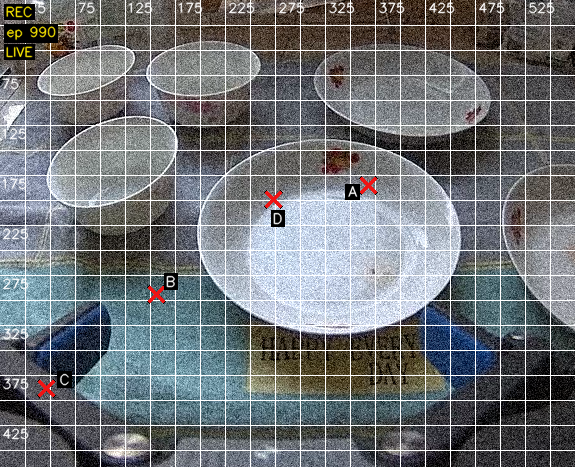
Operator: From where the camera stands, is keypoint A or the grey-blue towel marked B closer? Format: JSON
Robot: {"result": "grey-blue towel marked B"}
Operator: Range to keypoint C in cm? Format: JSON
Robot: {"result_cm": 7.3}
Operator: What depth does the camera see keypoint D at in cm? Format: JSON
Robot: {"result_cm": 37.5}
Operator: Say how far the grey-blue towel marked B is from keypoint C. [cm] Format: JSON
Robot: {"result_cm": 25.8}
